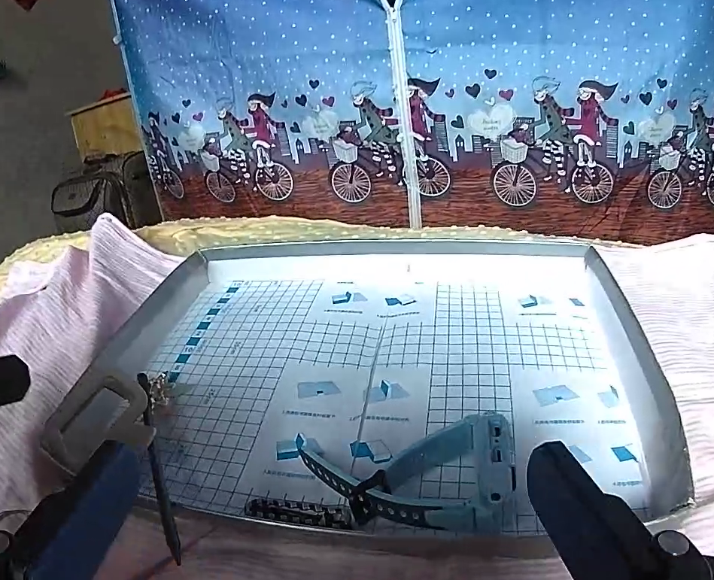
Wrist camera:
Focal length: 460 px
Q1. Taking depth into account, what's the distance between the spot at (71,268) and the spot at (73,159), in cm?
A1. 213.5 centimeters

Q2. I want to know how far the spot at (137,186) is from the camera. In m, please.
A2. 1.264 meters

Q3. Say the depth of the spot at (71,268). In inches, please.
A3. 16.2 inches

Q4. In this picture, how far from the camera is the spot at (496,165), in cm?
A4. 91.7 centimeters

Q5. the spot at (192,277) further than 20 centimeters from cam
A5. yes

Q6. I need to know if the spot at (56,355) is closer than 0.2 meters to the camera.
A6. no

